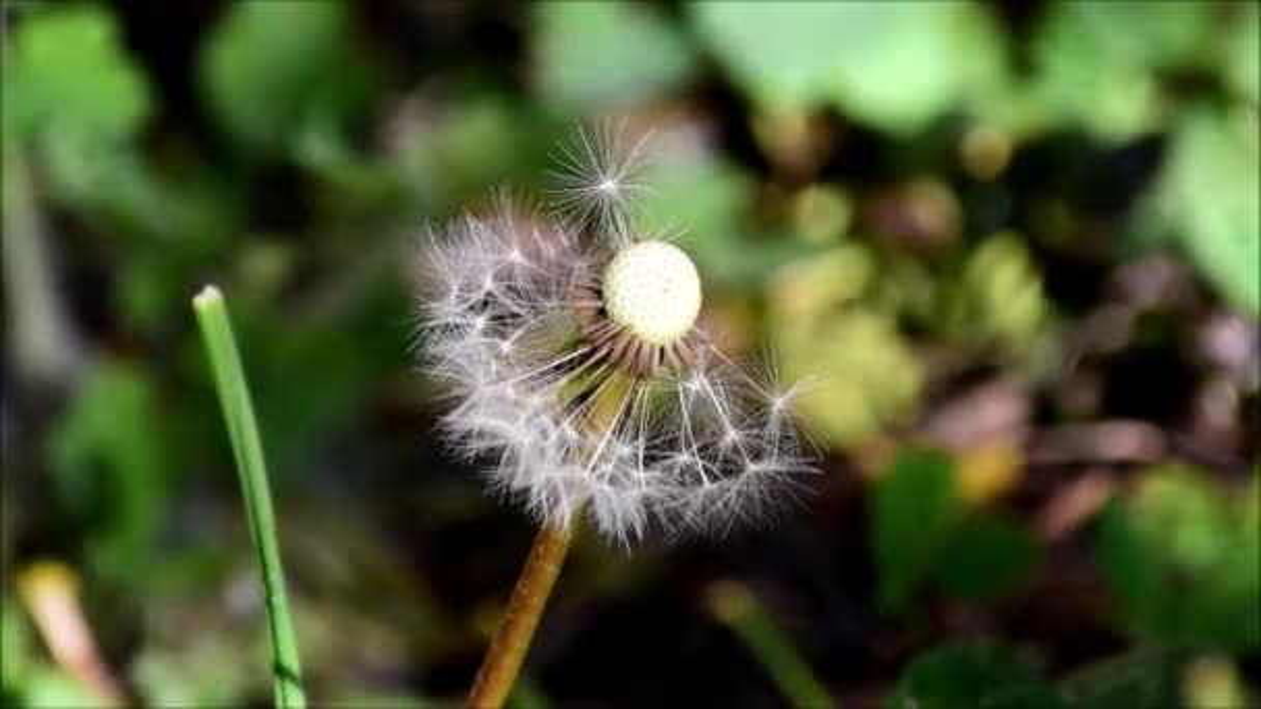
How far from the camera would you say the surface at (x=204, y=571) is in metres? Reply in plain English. Roughly 0.319 meters from the viewpoint.
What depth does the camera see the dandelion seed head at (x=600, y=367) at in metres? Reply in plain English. Roughly 0.231 meters.
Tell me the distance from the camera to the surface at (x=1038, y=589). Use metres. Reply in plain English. Somewhere near 0.336 meters.
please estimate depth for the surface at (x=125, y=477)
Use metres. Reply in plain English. The depth is 0.317 meters.
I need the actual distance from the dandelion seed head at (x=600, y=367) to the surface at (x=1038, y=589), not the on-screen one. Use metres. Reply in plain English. I get 0.120 meters.
